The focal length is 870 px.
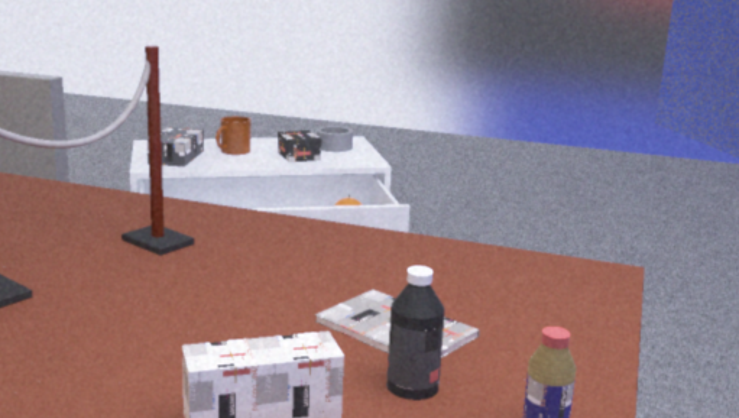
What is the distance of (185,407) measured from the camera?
0.989 meters

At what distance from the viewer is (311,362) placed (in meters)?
0.979

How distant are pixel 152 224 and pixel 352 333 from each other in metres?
0.490

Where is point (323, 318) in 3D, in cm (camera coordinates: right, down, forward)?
(-6.8, 16.1, 127.6)

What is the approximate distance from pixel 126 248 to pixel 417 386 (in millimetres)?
678

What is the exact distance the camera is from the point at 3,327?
3.988ft

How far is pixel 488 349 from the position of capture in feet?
4.053

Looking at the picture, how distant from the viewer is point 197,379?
0.941 meters

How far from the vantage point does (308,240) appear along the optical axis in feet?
5.282

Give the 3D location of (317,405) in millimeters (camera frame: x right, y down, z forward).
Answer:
(-60, 225, 999)

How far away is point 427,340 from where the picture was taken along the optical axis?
3.509ft

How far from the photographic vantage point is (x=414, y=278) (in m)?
1.064

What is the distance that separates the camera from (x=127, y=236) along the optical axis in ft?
5.079

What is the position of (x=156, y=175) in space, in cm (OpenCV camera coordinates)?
(-37.3, -5.8, 151.1)
